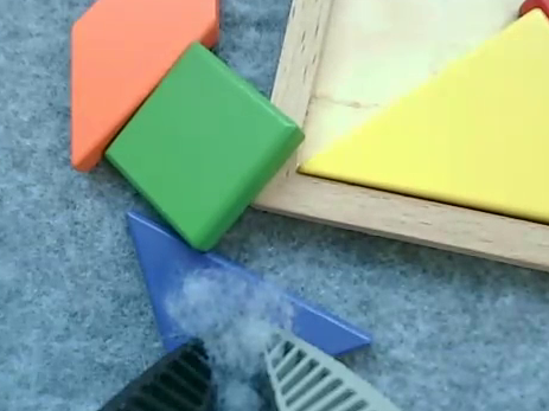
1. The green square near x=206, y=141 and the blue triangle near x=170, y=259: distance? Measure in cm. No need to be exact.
Around 3 centimetres.
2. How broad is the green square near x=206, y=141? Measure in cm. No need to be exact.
Around 4 centimetres.
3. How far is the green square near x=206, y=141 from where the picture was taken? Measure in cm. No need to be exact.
Around 12 centimetres.
